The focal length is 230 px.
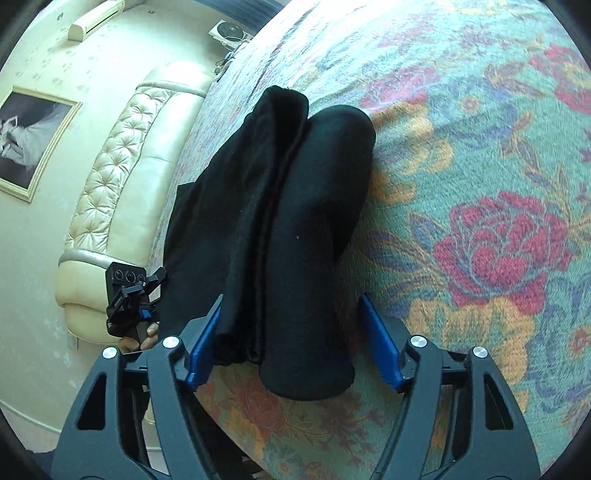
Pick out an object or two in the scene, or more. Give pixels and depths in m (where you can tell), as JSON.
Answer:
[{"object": "padded cream headboard", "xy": [122, 177], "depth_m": 1.031}, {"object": "pants", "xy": [273, 228]}, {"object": "floral bedspread", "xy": [480, 184], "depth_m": 0.086}]

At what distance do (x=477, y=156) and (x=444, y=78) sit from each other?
0.07m

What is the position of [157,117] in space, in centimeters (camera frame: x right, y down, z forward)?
(-95.5, -84.7, 119.3)

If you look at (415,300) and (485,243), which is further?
(415,300)

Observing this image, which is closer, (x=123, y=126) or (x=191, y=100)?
(x=123, y=126)

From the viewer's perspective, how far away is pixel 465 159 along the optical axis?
0.09m

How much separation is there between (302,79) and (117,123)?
1.59 metres

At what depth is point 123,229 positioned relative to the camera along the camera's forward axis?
38.90 inches

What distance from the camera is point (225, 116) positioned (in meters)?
0.53

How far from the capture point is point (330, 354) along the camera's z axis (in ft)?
0.31

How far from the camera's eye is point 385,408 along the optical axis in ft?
0.30

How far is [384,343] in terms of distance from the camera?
8.6cm

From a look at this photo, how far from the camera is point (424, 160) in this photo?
0.12 metres

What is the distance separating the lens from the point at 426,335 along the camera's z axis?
93 mm

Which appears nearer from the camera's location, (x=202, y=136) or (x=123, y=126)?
(x=202, y=136)

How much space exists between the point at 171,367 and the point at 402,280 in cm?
11.5

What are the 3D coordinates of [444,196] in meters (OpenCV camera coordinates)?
(0.079, -0.024, 0.102)

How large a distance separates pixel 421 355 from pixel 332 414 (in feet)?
0.28
